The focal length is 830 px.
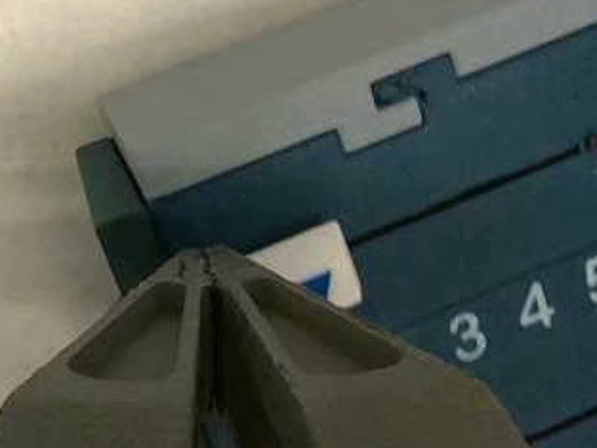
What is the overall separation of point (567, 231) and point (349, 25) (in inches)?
2.39

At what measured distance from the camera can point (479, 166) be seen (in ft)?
0.540

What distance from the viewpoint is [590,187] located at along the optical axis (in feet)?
0.569

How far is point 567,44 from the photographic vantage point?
16.4 cm

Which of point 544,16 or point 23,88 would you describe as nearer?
point 544,16

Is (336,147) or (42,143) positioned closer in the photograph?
(336,147)

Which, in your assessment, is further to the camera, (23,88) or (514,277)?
(23,88)

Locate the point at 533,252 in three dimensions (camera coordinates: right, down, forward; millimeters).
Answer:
(45, 5, 173)

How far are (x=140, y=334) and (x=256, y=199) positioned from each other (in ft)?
0.179

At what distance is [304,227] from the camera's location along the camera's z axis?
157 millimetres

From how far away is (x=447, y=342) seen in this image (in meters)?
0.173

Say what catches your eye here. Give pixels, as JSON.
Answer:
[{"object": "top slider", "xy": [309, 271]}]

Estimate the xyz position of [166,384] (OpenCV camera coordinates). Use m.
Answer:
(-0.014, 0.017, 0.089)

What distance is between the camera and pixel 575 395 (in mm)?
185

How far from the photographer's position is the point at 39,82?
21.7cm

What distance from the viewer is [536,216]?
17.1 cm

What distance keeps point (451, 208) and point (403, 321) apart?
0.078 feet

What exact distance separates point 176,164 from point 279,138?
19 mm
